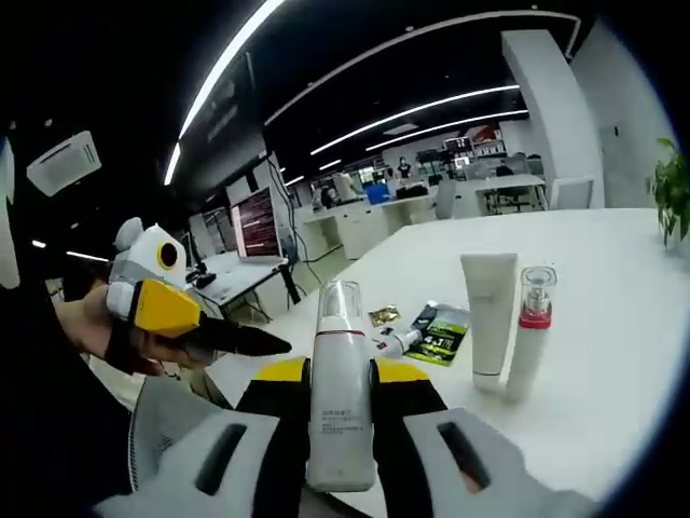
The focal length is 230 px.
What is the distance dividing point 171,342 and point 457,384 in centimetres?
34.9

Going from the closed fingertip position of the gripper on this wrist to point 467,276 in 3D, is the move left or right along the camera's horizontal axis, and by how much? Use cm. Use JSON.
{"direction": "right", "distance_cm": 11.6}

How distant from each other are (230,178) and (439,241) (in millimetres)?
793

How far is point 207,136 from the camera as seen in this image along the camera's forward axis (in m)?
0.615

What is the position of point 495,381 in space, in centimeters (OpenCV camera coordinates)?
(19.6, 15.5, 21.1)

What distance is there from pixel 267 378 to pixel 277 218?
2.782 metres

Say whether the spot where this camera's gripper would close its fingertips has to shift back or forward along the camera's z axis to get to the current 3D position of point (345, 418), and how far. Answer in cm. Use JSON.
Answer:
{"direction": "back", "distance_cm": 4.9}

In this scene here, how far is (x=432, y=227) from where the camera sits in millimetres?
1069

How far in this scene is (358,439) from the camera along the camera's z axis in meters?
0.072

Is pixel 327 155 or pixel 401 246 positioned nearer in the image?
pixel 401 246

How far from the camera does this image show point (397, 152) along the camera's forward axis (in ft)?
18.551

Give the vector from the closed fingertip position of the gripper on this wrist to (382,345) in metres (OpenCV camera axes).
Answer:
(0.056, 0.087, 0.229)

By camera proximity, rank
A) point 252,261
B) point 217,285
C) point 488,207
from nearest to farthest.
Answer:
point 217,285 < point 252,261 < point 488,207

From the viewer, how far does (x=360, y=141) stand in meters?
5.392

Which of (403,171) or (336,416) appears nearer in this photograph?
(336,416)

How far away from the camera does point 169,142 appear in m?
2.347

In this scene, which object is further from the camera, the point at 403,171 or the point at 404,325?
the point at 403,171

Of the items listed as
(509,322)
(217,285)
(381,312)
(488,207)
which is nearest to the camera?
(509,322)

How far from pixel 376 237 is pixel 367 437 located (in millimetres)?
2960

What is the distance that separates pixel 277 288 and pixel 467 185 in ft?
8.586

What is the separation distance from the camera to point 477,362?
0.224 meters

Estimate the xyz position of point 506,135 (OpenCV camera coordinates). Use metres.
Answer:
(4.607, -3.487, 4.436)

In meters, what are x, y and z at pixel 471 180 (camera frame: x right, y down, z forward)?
(1.905, -1.160, 2.815)

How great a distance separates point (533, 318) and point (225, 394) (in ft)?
1.702

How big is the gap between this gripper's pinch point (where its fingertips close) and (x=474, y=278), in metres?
0.146

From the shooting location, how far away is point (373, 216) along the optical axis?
286.5cm

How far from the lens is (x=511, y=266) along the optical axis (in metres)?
0.171
